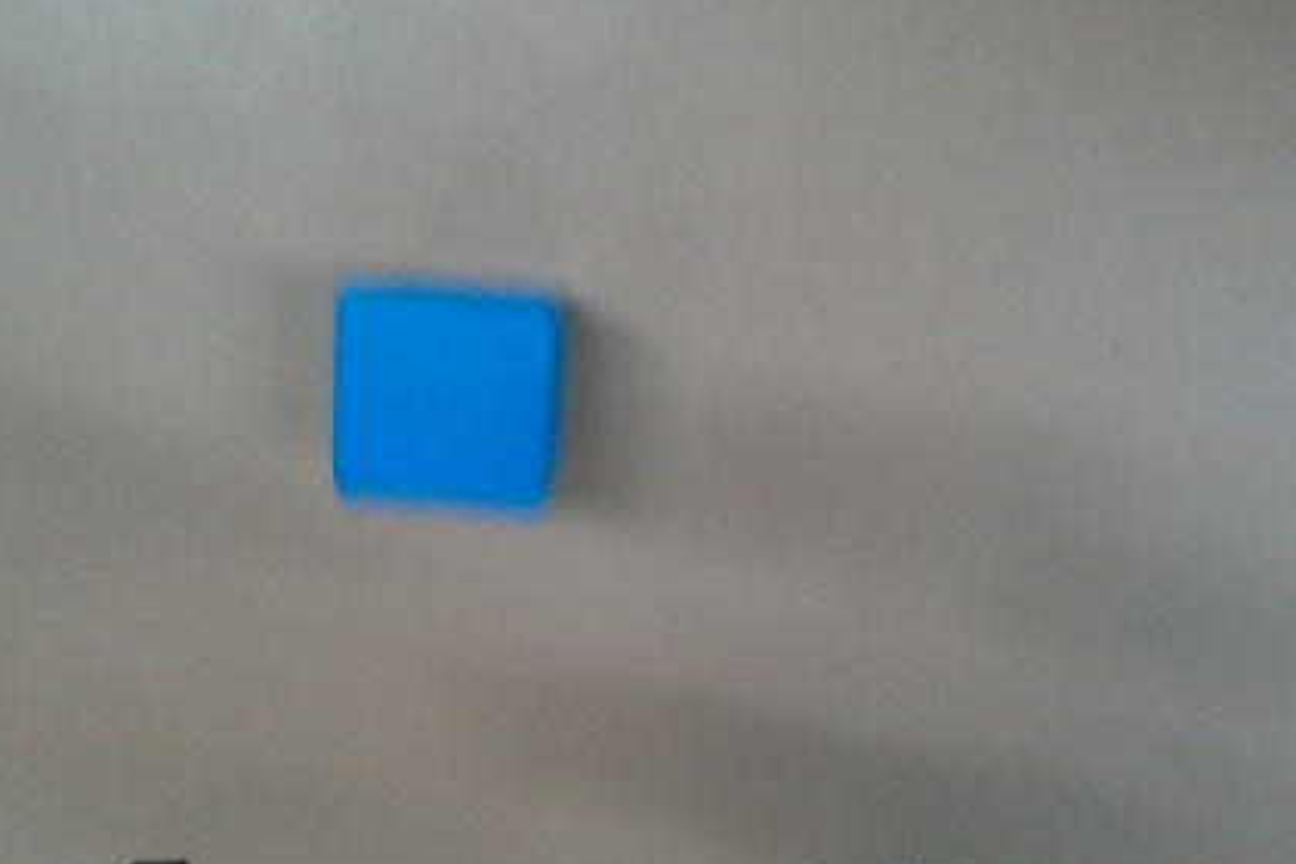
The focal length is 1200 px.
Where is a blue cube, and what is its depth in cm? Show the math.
Position in the image: (448, 368)
Edges: (335, 389), (560, 402)
Size in pixels = sqrt((560 - 335)**2 + (402 - 389)**2) = 225 px
Actual size ~ 5.1 cm
Depth = focal length * actual size / size in pixels = 1200 * 5.1 / 225 = 27.2 cm
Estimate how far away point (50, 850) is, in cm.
35.2
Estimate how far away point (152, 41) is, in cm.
30.2
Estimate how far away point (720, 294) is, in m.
0.31
